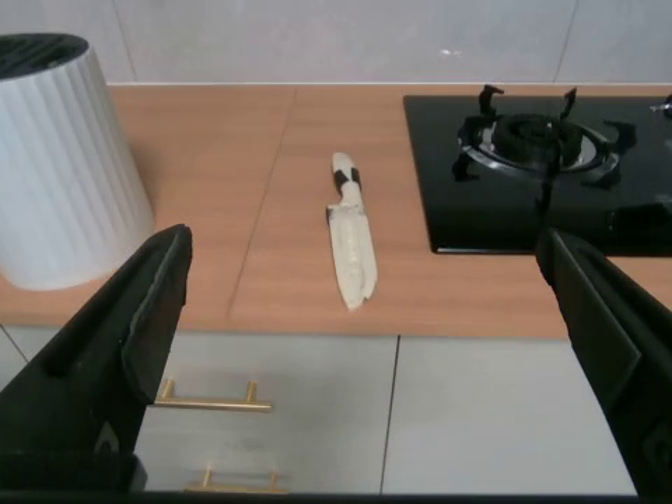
Camera distance of the point at column 301, row 46?
Approx. 84.6 cm

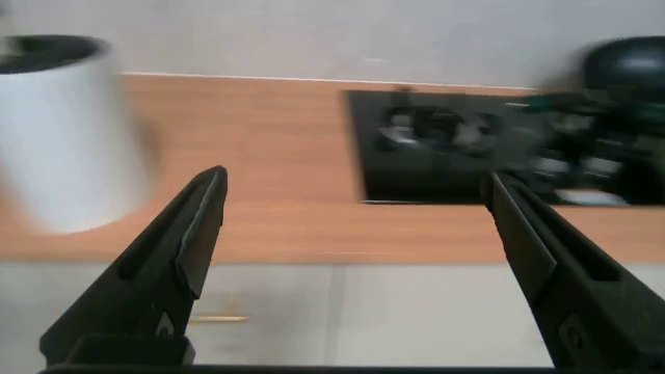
Camera distance of the point at column 157, row 15?
Approx. 77.7 cm

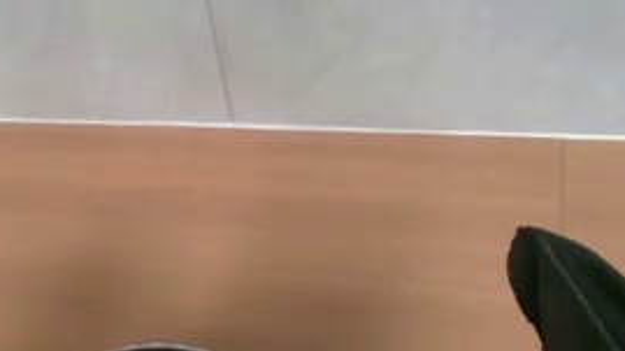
Camera distance of the point at column 254, row 287?
Approx. 67.5 cm

